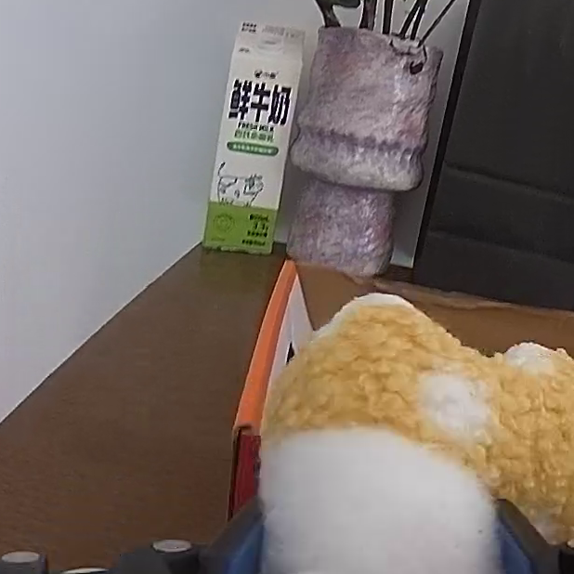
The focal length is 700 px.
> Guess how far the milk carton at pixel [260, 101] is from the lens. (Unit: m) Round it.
Roughly 0.64 metres.
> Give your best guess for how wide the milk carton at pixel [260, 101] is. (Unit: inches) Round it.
Roughly 3 inches.
